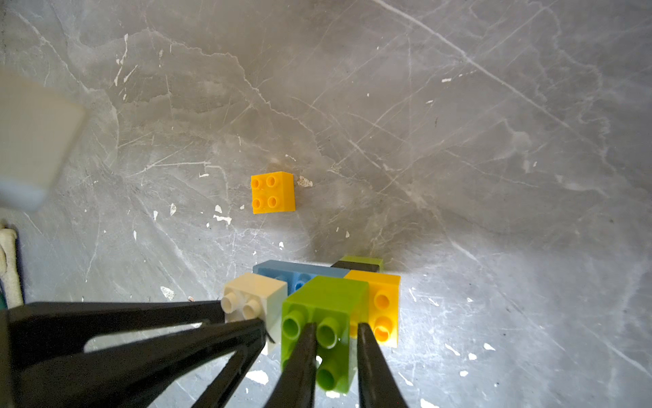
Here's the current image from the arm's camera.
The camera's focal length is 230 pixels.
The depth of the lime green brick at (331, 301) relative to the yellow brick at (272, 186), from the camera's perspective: closer.
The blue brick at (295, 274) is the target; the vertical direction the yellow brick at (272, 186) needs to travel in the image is down.
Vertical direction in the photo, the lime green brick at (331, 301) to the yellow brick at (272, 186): up.
